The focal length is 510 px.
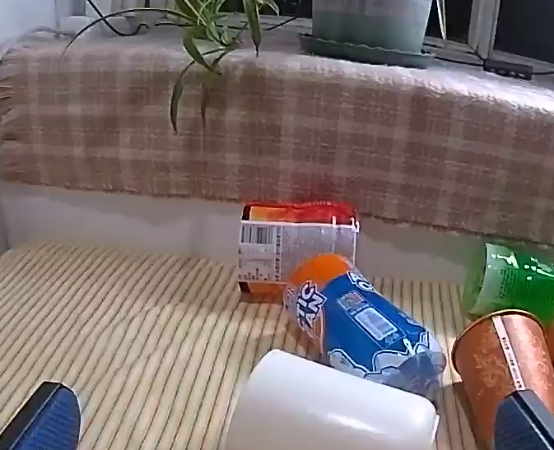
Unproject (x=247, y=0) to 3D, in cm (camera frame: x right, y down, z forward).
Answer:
(-2.4, -18.2, 38.1)

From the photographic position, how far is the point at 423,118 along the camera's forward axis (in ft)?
1.36

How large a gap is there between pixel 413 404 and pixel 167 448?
147 mm

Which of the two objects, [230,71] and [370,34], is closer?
[230,71]

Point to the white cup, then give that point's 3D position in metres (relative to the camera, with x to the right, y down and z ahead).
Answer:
(332,446), at (0.026, 0.103, 0.220)

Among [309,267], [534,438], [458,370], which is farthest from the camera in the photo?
[309,267]

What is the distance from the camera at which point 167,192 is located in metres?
0.47

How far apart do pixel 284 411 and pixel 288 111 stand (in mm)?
267

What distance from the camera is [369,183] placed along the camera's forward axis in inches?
17.32

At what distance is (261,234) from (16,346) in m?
0.21

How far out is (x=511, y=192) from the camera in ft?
1.41

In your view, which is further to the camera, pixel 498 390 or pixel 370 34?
pixel 370 34

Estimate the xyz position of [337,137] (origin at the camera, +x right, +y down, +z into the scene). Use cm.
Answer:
(5.1, -7.5, 42.8)

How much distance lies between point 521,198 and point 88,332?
0.40m

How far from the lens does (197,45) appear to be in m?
0.39

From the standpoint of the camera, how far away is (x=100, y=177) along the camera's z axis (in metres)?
0.47

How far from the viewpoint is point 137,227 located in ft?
1.59

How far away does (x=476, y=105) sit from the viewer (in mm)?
408
